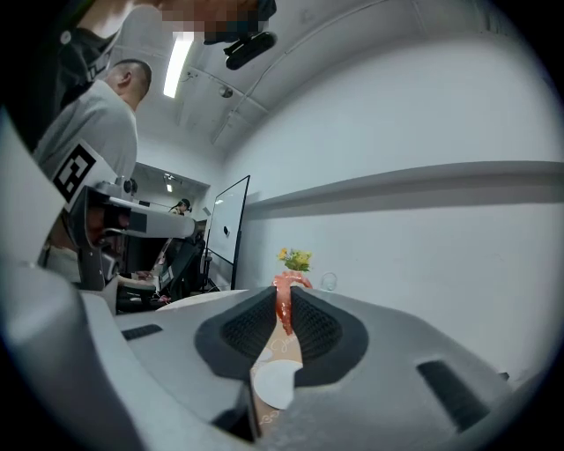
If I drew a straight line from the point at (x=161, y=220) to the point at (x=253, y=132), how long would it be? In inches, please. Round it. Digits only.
100
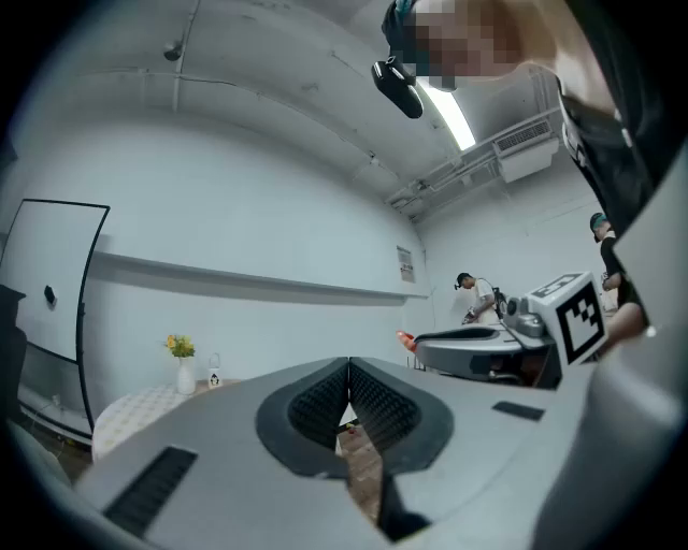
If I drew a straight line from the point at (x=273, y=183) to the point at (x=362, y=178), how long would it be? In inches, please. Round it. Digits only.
50
